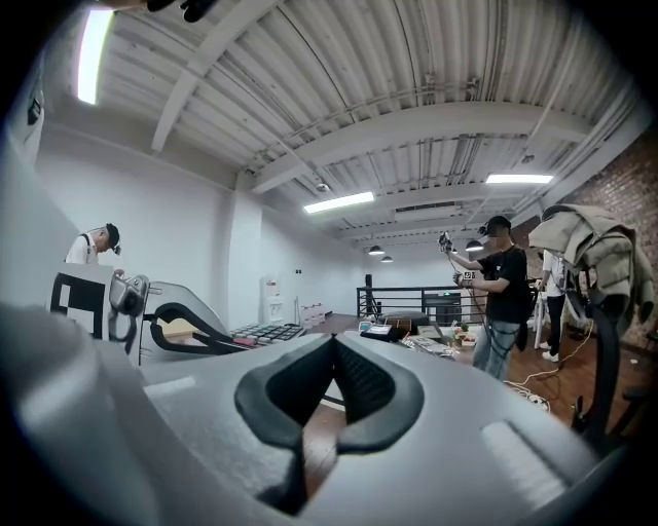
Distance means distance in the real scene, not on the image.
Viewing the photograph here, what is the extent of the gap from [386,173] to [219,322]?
2922mm

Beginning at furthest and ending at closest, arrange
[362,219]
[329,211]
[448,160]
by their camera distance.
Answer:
[362,219] > [329,211] > [448,160]

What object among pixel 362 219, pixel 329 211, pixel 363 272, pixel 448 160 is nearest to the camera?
pixel 448 160

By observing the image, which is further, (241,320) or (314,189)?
(314,189)

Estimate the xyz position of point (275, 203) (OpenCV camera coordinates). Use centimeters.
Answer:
(-120.6, -115.2, 296.4)

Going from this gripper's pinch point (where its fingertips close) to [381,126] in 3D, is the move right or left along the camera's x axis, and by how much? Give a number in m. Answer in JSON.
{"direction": "right", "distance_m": 0.522}

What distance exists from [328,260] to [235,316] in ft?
10.521

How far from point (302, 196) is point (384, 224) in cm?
276.6

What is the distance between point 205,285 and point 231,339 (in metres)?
2.425

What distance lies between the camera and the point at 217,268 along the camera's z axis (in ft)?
6.586

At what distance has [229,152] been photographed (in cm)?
174.9

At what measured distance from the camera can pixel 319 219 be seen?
378.3cm

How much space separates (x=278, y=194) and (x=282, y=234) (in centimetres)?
86.5

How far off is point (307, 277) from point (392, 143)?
131.75 inches

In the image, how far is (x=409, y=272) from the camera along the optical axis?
5.367 meters

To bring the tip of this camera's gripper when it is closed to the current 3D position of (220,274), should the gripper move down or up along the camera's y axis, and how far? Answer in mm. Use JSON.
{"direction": "down", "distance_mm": 173}

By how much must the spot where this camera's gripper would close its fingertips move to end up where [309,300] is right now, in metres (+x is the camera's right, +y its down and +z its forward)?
(-0.614, 1.012, 3.839)

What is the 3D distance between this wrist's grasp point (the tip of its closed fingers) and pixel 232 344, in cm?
12.3

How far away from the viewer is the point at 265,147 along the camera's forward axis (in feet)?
5.861

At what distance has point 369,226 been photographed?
16.291 ft

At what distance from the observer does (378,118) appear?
52.55 inches

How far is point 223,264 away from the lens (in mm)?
2022

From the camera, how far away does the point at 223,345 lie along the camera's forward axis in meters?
0.138

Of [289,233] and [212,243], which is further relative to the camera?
[289,233]

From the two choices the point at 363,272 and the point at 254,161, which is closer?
the point at 254,161

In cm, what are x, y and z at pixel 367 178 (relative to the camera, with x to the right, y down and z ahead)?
(60.9, -147.6, 257.1)

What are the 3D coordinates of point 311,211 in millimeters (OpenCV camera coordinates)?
(-395, -850, 2604)
